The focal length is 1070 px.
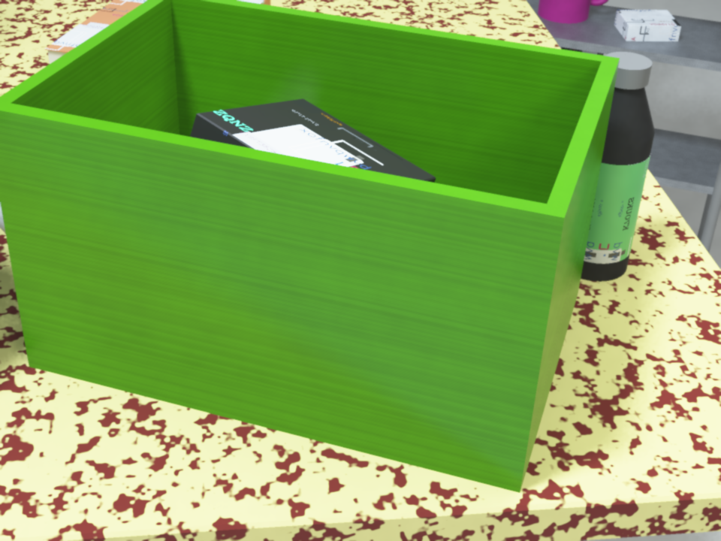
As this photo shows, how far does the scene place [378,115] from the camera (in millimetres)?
694

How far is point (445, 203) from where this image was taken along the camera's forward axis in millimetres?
489

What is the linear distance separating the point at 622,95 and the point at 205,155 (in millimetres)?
293

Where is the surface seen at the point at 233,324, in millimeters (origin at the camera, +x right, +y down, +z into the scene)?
(-68, 29, 571)

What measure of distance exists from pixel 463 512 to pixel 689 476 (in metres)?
0.129

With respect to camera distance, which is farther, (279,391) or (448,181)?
(448,181)

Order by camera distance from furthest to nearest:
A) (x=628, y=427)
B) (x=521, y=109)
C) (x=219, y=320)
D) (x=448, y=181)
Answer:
(x=448, y=181) > (x=521, y=109) > (x=628, y=427) > (x=219, y=320)

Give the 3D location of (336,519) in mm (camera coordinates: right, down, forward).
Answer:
(-13, 128, 548)

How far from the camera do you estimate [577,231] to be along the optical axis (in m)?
0.588

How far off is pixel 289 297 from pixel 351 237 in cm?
5.4

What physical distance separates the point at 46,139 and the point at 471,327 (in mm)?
236

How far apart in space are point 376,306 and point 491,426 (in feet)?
0.287

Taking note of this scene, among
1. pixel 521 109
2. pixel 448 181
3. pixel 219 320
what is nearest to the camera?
pixel 219 320

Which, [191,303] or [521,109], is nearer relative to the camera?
[191,303]

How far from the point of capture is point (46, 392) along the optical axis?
0.622 m

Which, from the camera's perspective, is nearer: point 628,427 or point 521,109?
point 628,427

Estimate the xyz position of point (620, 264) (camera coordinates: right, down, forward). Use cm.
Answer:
(18.0, -0.4, 73.8)

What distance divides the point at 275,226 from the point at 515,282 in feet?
0.398

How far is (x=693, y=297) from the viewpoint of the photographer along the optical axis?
2.388 ft

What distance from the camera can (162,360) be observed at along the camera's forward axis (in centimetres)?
60.2

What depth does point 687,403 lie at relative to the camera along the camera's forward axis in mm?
634

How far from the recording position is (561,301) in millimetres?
574

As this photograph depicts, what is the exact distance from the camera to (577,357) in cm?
66.8
